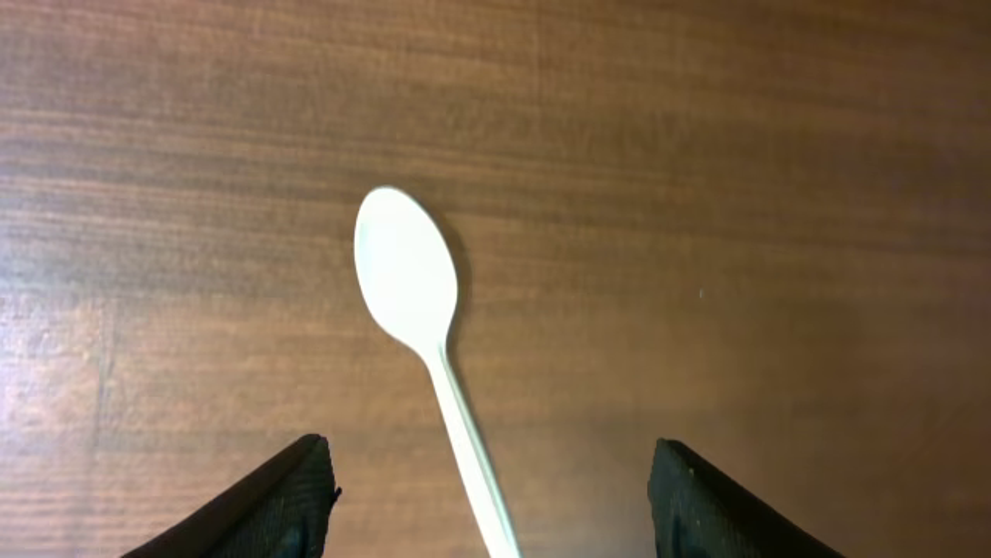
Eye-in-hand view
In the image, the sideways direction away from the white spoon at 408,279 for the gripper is right.
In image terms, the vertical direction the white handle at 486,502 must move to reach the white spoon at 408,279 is up.
